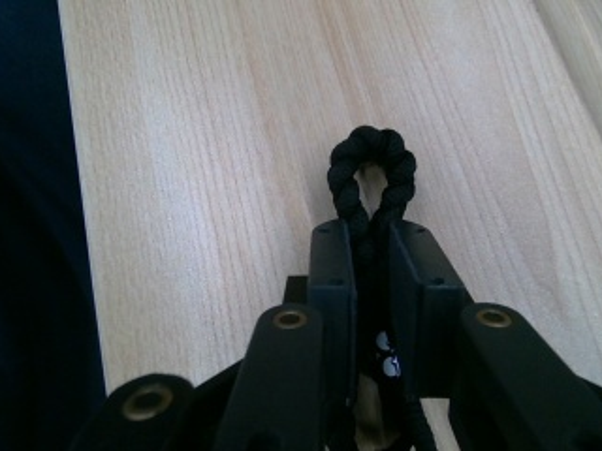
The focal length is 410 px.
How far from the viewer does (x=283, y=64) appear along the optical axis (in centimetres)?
13.4

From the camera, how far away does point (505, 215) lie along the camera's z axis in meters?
0.116

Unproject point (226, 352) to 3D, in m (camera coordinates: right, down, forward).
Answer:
(-0.020, 0.034, 0.112)

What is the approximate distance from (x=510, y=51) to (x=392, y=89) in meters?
0.042

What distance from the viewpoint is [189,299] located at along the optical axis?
0.383 feet

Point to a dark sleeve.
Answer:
[12,233]

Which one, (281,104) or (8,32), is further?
(8,32)

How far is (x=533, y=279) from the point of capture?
0.363 feet

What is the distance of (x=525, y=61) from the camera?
0.128 m

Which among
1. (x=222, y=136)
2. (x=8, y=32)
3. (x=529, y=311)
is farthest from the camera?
(x=8, y=32)

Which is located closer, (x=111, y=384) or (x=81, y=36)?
(x=111, y=384)

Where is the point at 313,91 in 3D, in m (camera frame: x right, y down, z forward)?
(0.004, -0.043, 0.130)

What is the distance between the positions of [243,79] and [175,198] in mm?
44

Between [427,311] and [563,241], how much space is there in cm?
6.8

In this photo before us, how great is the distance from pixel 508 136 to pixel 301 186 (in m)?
0.066

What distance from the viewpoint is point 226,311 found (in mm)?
115

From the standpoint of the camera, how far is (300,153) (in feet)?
0.412

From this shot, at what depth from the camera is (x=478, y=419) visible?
0.062 metres
